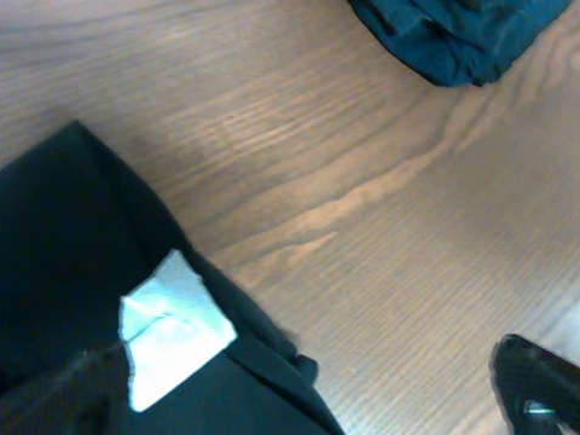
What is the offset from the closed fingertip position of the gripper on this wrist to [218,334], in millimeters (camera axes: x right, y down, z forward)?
(-39, 21, 92)

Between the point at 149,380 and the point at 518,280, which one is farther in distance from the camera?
the point at 518,280

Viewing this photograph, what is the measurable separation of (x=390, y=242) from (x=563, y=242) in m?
0.179

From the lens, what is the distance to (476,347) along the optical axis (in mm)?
280

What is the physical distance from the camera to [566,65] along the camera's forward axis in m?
0.417

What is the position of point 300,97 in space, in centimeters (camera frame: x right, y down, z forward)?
(0.8, -9.2, 30.2)

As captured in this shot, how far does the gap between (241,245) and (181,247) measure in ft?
0.219

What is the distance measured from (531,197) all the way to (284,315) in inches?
9.96

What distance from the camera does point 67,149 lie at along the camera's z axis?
7.25 inches

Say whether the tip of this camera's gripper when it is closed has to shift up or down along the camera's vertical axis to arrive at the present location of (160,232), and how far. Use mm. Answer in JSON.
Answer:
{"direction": "up", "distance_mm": 27}

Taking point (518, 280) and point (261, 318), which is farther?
point (518, 280)

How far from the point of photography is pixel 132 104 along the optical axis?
262mm

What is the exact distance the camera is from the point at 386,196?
297 millimetres

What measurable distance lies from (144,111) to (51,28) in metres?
0.080

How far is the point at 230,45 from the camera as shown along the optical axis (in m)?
0.297

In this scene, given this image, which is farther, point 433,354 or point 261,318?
point 433,354

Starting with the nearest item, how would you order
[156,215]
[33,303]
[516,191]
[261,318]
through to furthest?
[33,303]
[156,215]
[261,318]
[516,191]

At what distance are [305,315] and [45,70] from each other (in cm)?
22.4

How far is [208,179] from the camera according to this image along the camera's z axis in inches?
10.28

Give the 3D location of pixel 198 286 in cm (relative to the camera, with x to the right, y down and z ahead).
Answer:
(-4.3, 3.3, 18.7)

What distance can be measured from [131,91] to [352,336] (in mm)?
218

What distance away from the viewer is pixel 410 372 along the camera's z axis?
10.22 inches

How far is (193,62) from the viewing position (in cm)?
28.4

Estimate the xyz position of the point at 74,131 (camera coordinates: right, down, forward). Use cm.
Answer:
(-10.1, -4.1, 19.0)

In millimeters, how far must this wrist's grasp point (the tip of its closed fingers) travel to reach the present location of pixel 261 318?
139

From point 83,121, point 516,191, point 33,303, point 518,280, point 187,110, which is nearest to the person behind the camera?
point 33,303

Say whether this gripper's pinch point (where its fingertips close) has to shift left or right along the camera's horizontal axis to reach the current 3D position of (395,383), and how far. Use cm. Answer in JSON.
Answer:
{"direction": "right", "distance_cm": 6.5}
